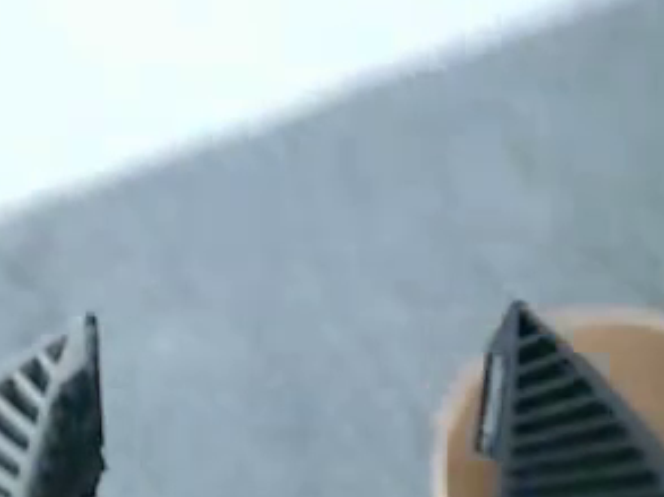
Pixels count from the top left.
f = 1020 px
In camera coordinates, the point at (x=21, y=41) has a depth of 60.9 cm.
The point at (x=127, y=258) sits 61.2 cm from the camera.
The image puts the point at (x=59, y=102) at a depth of 64.5 cm.
Looking through the camera, the point at (x=552, y=59) is about 58.8 cm away.
